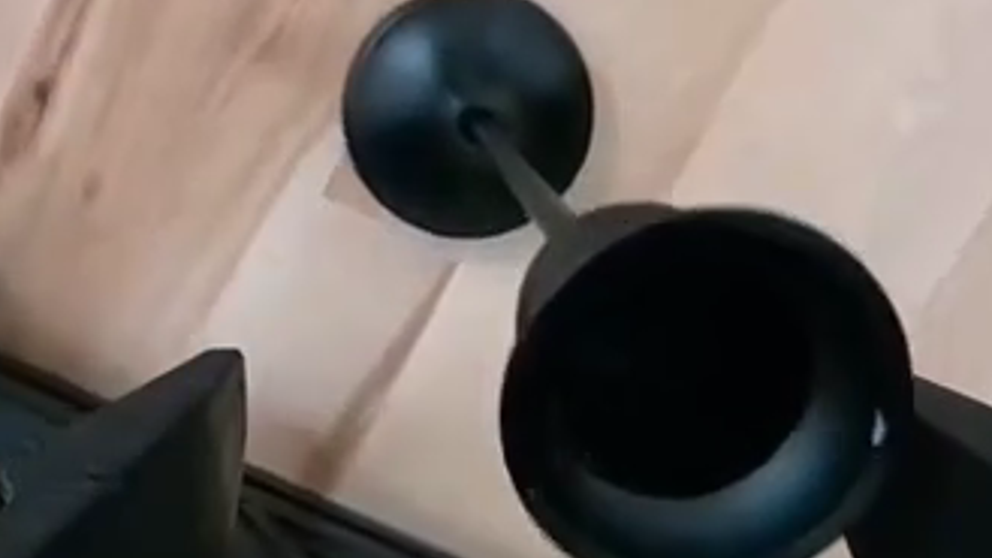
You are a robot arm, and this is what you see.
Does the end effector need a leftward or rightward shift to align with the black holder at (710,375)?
right
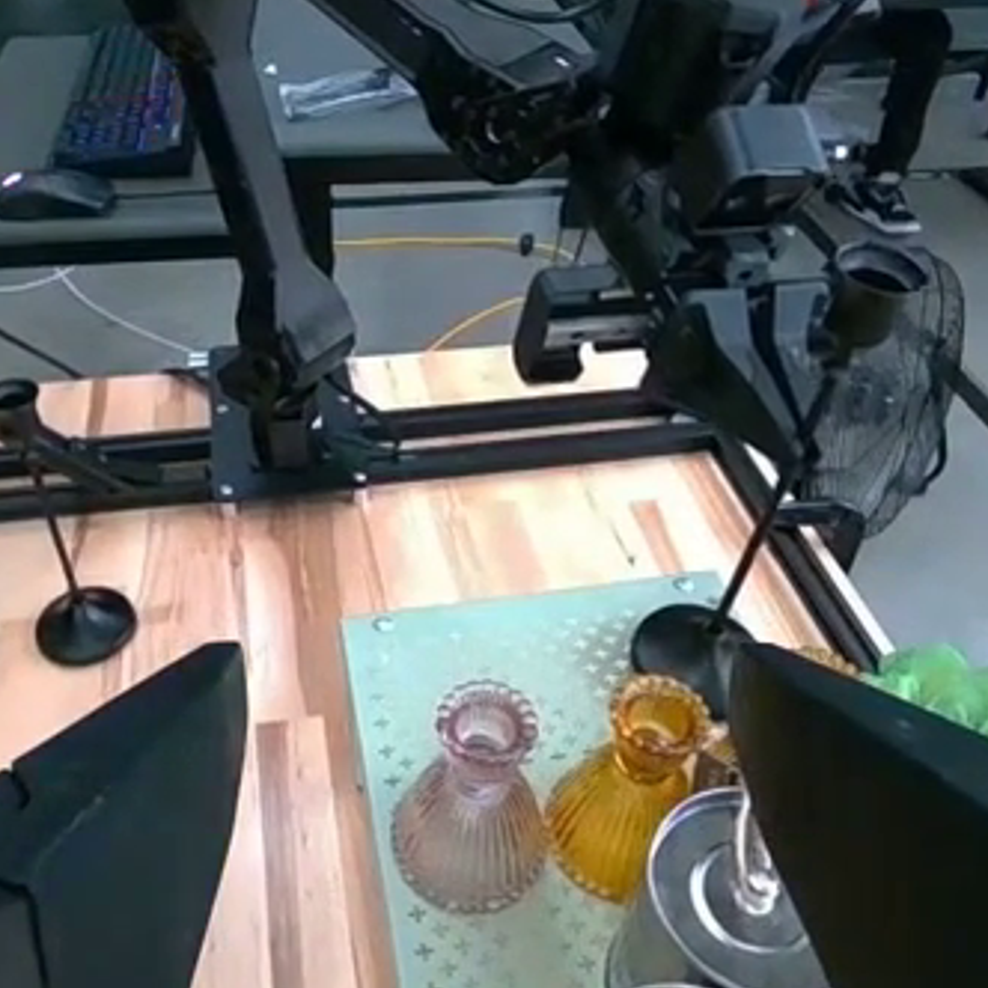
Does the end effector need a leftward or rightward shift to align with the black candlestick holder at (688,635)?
right
